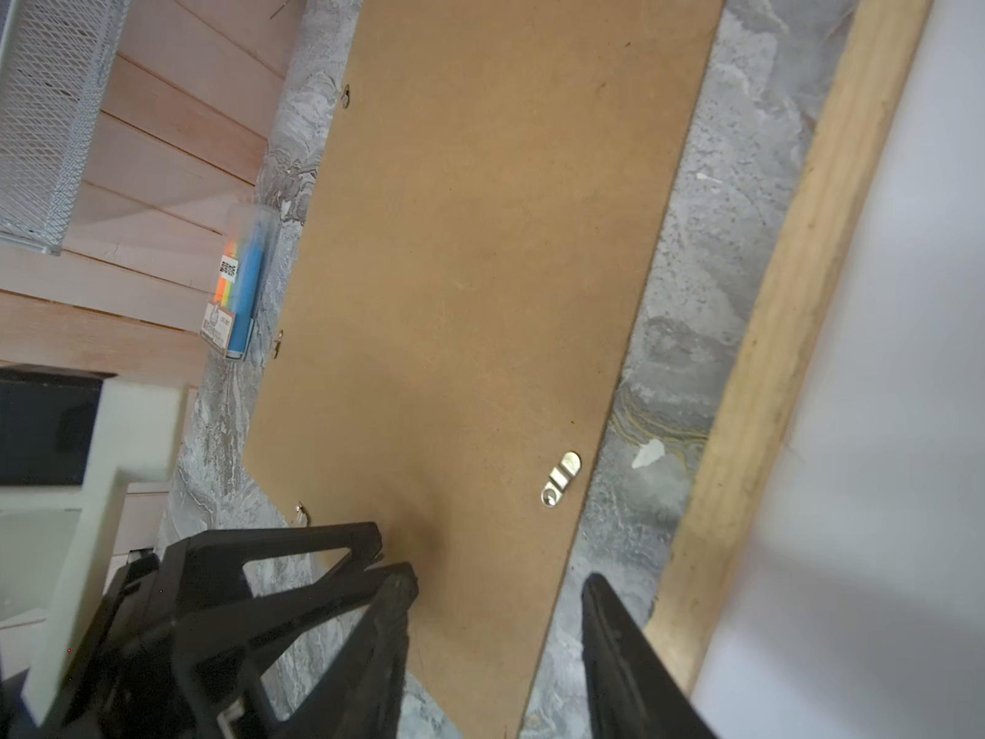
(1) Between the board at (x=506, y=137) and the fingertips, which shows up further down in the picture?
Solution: the fingertips
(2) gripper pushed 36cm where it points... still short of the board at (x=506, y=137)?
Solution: no
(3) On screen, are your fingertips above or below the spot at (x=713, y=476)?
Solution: below
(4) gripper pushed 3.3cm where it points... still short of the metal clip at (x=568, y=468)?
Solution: yes
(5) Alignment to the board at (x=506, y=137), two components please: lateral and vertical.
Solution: 1.0cm to the right, 8.9cm up
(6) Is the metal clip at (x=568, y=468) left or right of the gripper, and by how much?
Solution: 3.1cm to the right
